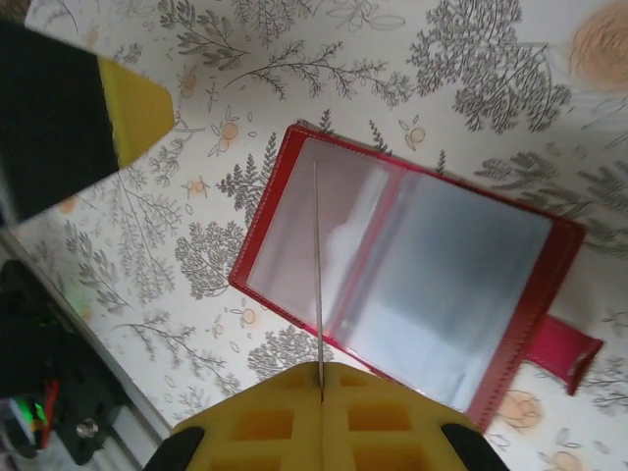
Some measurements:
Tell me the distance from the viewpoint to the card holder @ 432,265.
~7.4 inches
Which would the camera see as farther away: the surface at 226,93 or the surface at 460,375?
the surface at 226,93
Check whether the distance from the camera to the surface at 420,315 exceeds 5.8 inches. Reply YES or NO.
YES
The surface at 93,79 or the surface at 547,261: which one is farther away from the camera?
the surface at 547,261
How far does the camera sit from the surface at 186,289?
~10.3 inches
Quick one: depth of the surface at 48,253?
~13.6 inches
